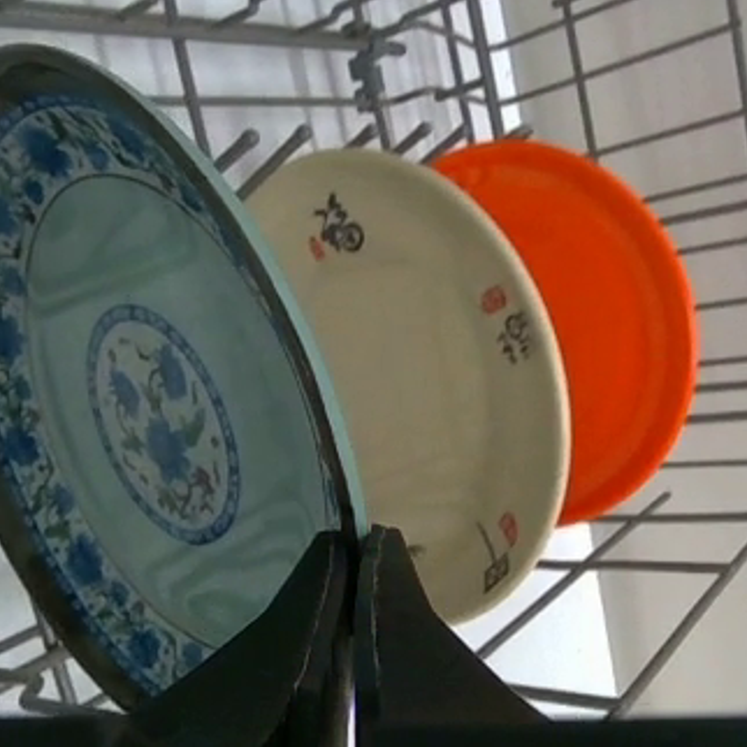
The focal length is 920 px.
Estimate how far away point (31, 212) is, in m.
0.190
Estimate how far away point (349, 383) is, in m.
0.305
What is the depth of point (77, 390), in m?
0.206
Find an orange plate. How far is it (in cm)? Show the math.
Pixel: (599, 254)
Edge pixels: (533, 143), (650, 476)
Apparent size = √((650 - 533)² + (476 - 143)²) = 353 px
True size ≈ 12.6 cm
Distance = focal length · true size / apparent size = 920 · 12.6 / 353 = 32.8 cm
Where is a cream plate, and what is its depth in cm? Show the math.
Pixel: (414, 288)
Edge pixels: (355, 151), (521, 577)
Apparent size = √((521 - 355)² + (577 - 151)²) = 457 px
True size ≈ 13.2 cm
Distance = focal length · true size / apparent size = 920 · 13.2 / 457 = 26.6 cm
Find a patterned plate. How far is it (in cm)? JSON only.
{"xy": [135, 379], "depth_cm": 19.2}
